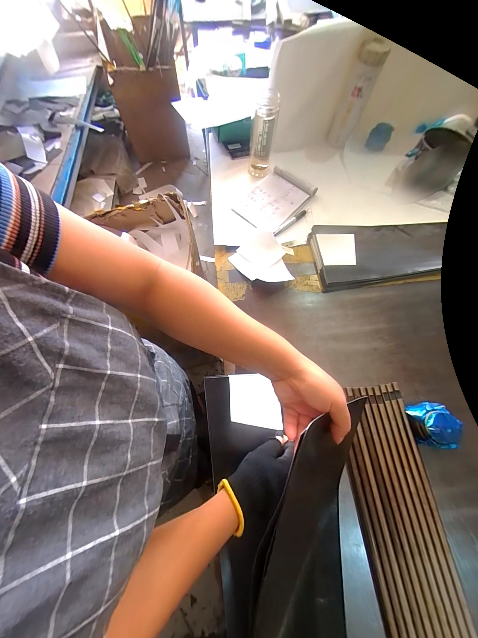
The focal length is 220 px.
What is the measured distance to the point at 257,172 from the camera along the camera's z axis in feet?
2.265

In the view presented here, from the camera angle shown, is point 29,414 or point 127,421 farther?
point 127,421

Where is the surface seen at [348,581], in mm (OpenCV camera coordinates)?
(164, 393, 331)

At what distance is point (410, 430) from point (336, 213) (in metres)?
0.554

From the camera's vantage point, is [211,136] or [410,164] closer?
[410,164]

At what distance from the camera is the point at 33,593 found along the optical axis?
118mm

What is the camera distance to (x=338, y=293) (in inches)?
20.22

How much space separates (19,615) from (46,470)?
62mm

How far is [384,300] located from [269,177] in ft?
1.601

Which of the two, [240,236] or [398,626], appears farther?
[240,236]

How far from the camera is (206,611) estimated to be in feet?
2.924

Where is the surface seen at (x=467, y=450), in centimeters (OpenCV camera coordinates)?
(41.9, 24.1, 40.4)

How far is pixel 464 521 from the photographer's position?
36.6 cm

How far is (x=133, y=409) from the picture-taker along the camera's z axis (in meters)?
0.199

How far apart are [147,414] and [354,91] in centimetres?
90.0

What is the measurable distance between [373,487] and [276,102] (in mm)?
839

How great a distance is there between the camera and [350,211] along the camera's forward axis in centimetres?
63.3

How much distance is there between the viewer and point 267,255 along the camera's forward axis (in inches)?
21.74

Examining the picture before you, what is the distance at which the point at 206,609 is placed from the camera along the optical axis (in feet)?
2.931

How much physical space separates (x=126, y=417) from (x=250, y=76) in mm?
1209

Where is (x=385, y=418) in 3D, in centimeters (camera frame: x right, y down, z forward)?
(27.2, 18.5, 41.1)

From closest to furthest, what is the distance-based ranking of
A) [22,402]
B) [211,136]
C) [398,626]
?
1. [22,402]
2. [398,626]
3. [211,136]

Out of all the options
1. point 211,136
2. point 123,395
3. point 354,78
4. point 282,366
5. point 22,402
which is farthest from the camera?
point 211,136
